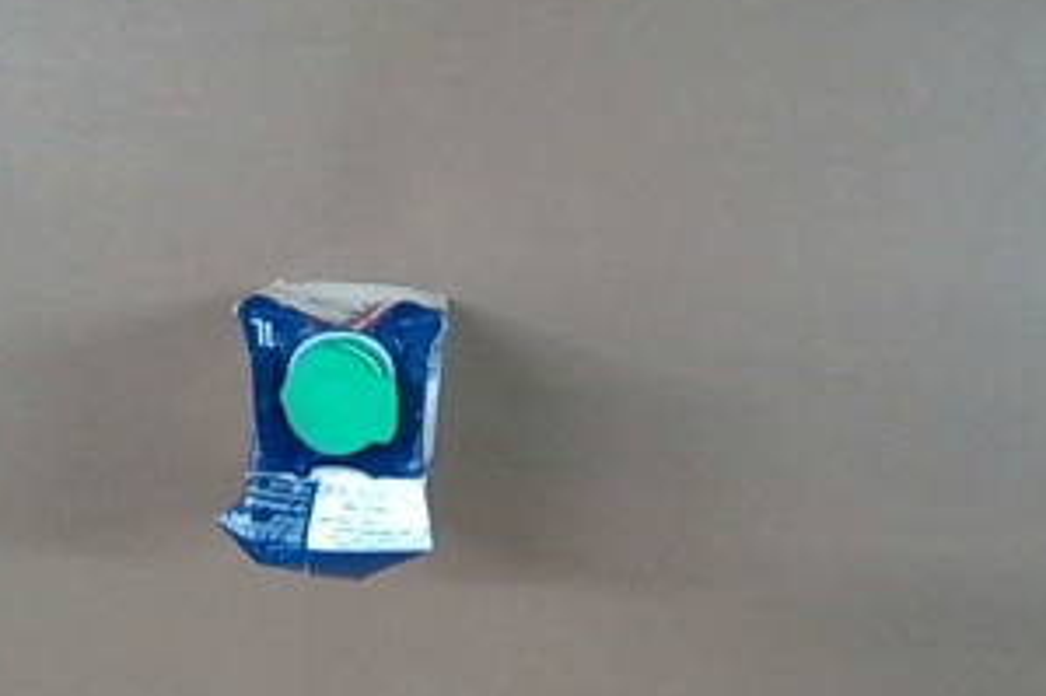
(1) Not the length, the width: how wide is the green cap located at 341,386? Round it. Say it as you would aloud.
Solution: three centimetres
